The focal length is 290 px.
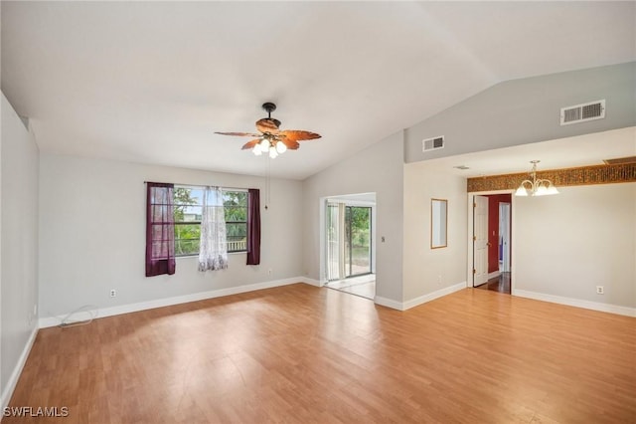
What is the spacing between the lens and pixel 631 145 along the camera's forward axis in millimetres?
3420

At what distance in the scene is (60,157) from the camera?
4238 mm

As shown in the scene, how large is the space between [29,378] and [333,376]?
297cm

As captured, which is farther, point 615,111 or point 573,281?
point 573,281

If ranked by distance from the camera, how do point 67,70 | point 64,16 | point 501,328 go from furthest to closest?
1. point 501,328
2. point 67,70
3. point 64,16

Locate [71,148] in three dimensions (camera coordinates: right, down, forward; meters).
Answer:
(-3.53, -0.90, 4.07)

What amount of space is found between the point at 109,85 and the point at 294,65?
72.4 inches

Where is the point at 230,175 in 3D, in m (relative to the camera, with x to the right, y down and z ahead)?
(-1.82, -0.75, 5.90)

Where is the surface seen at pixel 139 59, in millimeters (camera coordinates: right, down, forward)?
(-1564, -1337, 2502)

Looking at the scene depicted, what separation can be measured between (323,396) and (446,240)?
14.3 ft

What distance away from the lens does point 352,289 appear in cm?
630

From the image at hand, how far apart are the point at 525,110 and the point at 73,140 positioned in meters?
5.78

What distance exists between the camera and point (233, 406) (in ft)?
7.79

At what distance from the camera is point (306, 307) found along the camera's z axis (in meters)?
5.06

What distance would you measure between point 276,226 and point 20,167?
4.34 metres

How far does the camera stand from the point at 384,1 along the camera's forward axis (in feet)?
7.34

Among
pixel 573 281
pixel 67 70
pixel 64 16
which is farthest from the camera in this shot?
pixel 573 281

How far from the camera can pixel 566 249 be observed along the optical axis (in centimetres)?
517

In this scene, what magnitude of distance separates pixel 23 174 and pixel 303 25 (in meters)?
3.31

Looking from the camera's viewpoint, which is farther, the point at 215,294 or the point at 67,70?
the point at 215,294

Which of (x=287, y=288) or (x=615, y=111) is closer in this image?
(x=615, y=111)

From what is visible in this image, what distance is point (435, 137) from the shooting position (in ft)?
14.1

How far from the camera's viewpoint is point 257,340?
3650 millimetres
